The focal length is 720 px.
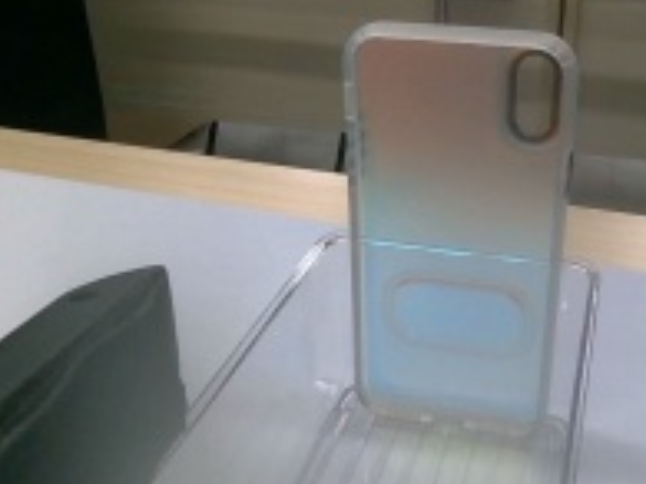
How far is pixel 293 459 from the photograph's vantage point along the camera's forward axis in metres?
0.271

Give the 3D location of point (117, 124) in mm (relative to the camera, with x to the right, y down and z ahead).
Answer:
(-475, -280, 1834)

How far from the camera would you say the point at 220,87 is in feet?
5.481

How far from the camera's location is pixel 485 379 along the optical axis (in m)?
0.269

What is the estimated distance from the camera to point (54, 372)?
0.073m

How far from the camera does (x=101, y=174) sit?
0.558m

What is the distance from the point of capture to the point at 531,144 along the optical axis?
220mm

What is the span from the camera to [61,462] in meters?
0.072

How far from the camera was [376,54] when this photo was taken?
225 mm

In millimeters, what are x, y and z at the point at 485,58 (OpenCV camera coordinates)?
(49, -56, 213)

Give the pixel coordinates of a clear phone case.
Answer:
[458,223]

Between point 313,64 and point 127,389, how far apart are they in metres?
1.526

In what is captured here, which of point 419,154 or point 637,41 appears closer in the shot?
point 419,154

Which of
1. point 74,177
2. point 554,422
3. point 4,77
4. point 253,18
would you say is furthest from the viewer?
point 253,18

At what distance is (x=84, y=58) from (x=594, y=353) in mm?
1281

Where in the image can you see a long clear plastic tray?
[253, 329]

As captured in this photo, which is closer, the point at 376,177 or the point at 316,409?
the point at 376,177

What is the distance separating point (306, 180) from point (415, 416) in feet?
0.894

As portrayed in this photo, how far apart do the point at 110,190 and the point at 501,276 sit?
0.306 meters
